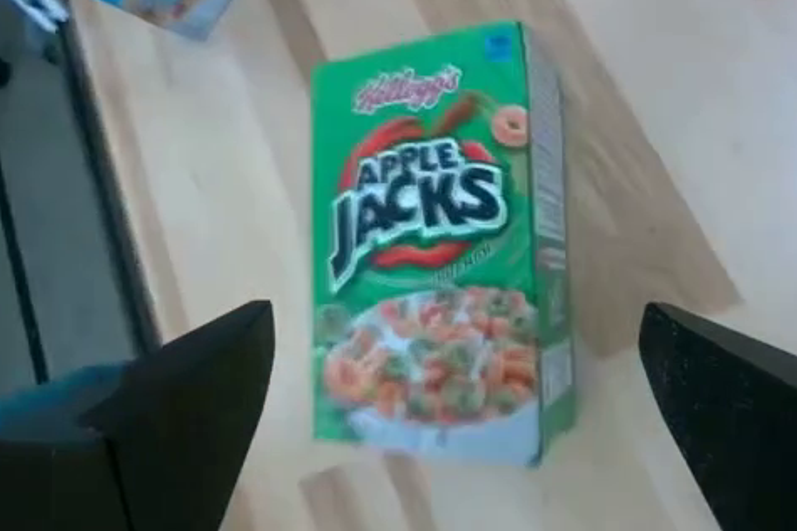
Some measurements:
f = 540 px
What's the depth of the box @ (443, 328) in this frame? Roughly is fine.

15 centimeters.

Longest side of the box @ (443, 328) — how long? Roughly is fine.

12 centimeters.

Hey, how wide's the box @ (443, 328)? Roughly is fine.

8 centimeters.

